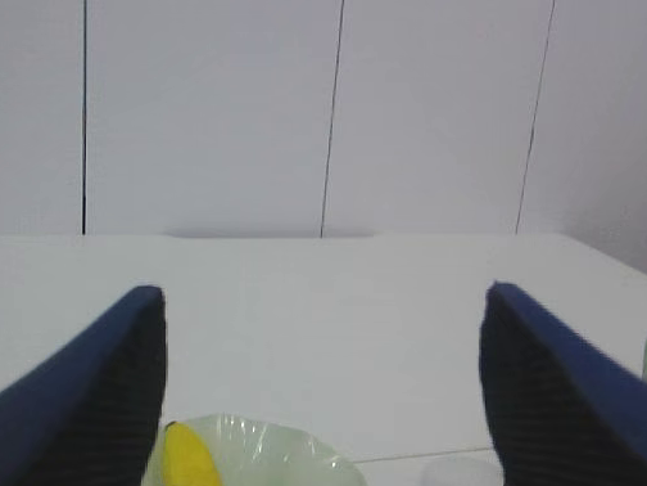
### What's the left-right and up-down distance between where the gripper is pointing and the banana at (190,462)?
8.9 cm left and 27.9 cm down

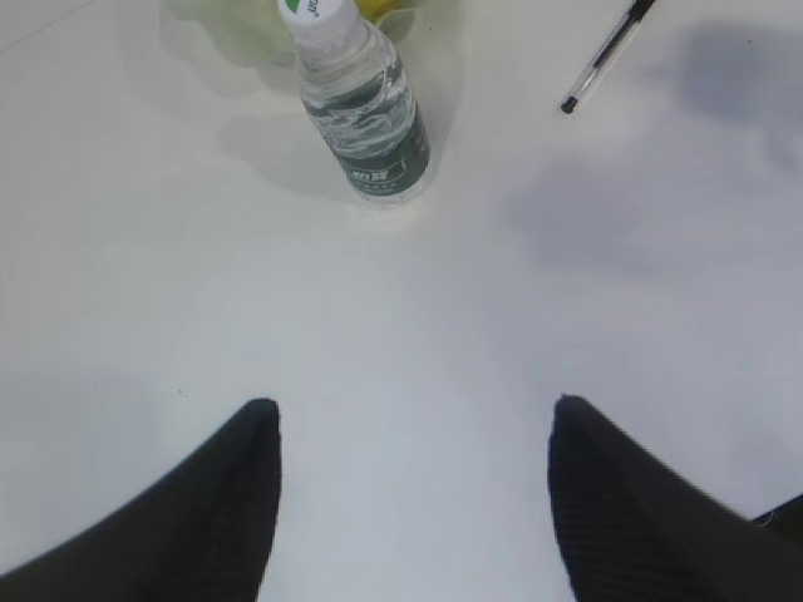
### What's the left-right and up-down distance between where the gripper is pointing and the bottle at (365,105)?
2.2 cm left and 4.3 cm up

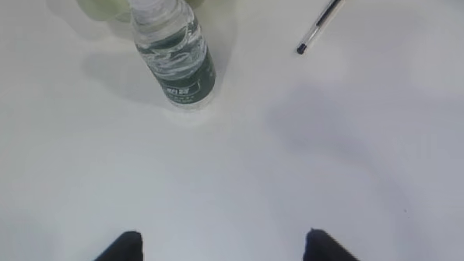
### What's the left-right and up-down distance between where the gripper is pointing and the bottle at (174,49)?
3.7 cm left and 4.3 cm up

